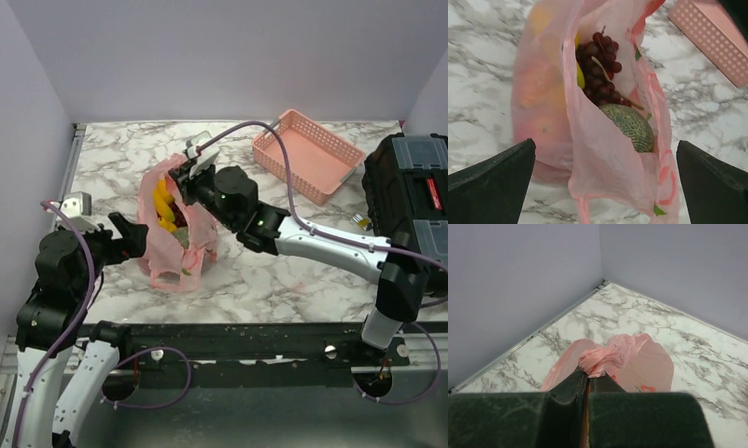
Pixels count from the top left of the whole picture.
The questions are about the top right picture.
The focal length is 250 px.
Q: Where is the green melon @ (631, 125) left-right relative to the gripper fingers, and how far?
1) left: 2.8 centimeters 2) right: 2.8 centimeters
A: 2) right: 2.8 centimeters
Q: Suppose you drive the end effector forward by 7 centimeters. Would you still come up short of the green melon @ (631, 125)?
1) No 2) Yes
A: 2) Yes
